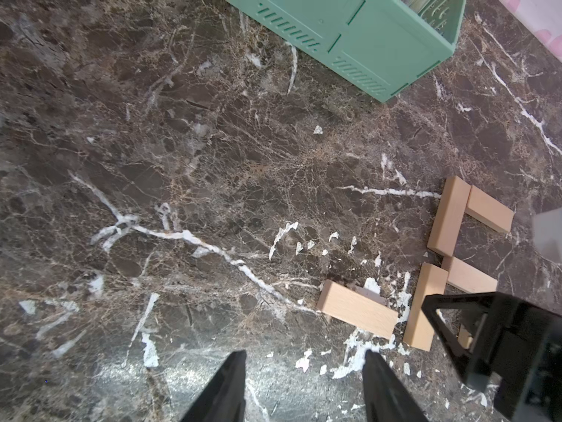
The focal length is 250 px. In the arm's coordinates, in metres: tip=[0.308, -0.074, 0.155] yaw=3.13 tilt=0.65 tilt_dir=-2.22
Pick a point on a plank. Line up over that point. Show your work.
Plank: pixel (342, 302)
Spot straight below the gripper: (240, 291)
Offset right in the picture ≈ 0.094 m
Offset up in the picture ≈ -0.016 m
Picture right, in the arm's axes = (cos(yaw), sin(yaw)) = (cos(3.13), sin(3.13)) = (-1.000, 0.012)
Picture up, in the arm's axes = (-sin(yaw), cos(yaw)) = (-0.012, -1.000)
Move = offset right × picture right + offset up × picture up = 0.094 × (-1.000, 0.012) + (-0.016) × (-0.012, -1.000) = (-0.094, 0.017) m
New position = tip + move = (0.308, -0.074) + (-0.094, 0.017) = (0.214, -0.057) m
Length of the move = √((-0.094)² + 0.017²) = 0.096 m
Lined up already (within 0.02 m)? 0.096 ≥ 0.02, so no
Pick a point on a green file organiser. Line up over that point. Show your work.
Green file organiser: pixel (382, 44)
Spot straight below the gripper: (240, 291)
Offset right in the picture ≈ 0.106 m
Offset up in the picture ≈ 0.198 m
Picture right, in the arm's axes = (cos(yaw), sin(yaw)) = (cos(3.13), sin(3.13)) = (-1.000, 0.012)
Picture up, in the arm's axes = (-sin(yaw), cos(yaw)) = (-0.012, -1.000)
Move = offset right × picture right + offset up × picture up = 0.106 × (-1.000, 0.012) + 0.198 × (-0.012, -1.000) = (-0.108, -0.197) m
New position = tip + move = (0.308, -0.074) + (-0.108, -0.197) = (0.200, -0.271) m
Length of the move = √((-0.108)² + (-0.197)²) = 0.225 m
Lined up already (within 0.02 m)? 0.225 ≥ 0.02, so no
